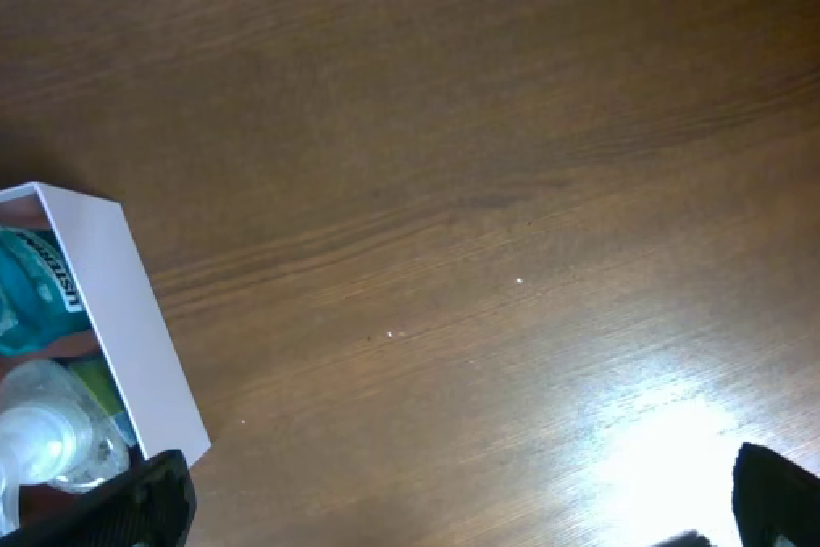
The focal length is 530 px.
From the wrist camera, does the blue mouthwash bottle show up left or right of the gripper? left
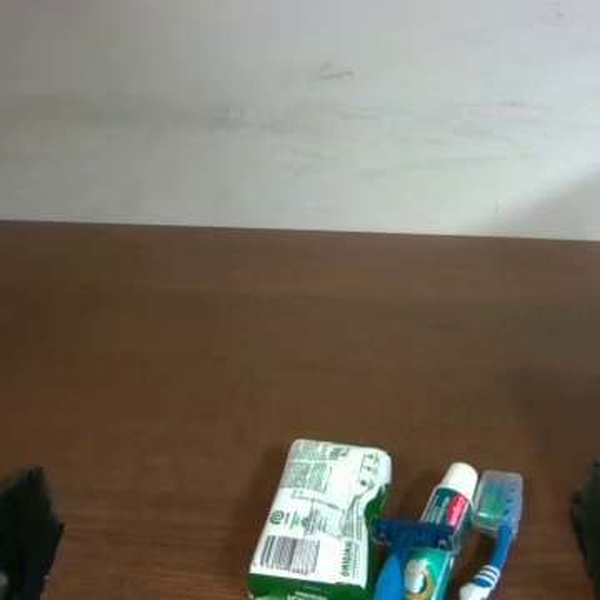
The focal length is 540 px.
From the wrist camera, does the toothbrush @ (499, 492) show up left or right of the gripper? right
